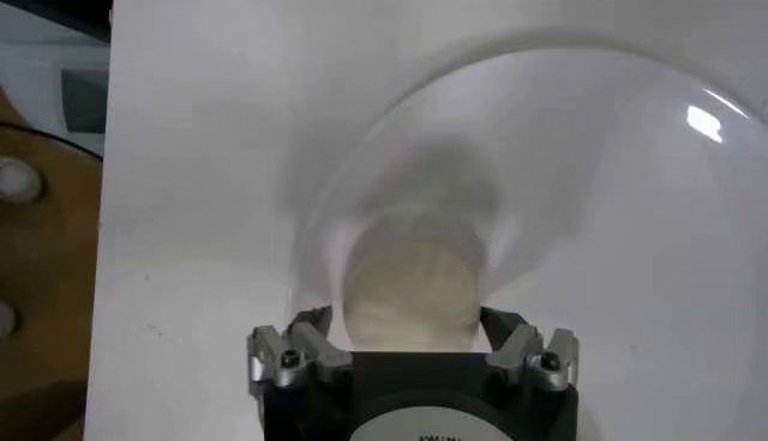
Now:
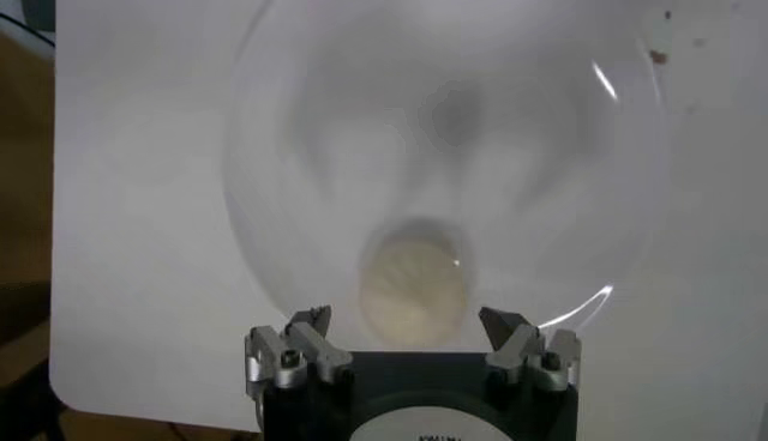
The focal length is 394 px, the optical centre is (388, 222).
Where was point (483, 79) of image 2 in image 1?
[594, 216]
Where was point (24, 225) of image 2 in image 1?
[52, 317]
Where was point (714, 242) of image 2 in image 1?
out of view
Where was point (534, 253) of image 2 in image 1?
[673, 421]
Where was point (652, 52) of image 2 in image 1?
out of view
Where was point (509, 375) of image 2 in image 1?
on the gripper
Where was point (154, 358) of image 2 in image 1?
out of view
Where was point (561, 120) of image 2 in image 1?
[693, 258]
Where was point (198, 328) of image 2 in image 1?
out of view
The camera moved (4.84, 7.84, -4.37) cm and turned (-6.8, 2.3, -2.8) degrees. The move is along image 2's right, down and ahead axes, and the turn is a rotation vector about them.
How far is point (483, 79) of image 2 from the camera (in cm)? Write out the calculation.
Same point in image 1: (594, 216)
Lens distortion: small
Without the rotation = (594, 216) rotated by (6.8, -2.3, 2.8) degrees = (577, 179)
Parallax in y = 179 - 79 = 100 px
Pixels from centre = 179 - 222 = -43 px
Depth = (focal length × move down - pixels from centre × move ahead) / parallax = (394 × 7.84 - (-43) × (-4.37)) / 100 = (3088.96 - 187.91) / 100 = 2901.05 / 100 = 29.0 cm
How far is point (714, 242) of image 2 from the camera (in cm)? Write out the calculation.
Same point in image 1: out of view, so can't triangulate
Depth by eye ≈ 31.1 cm
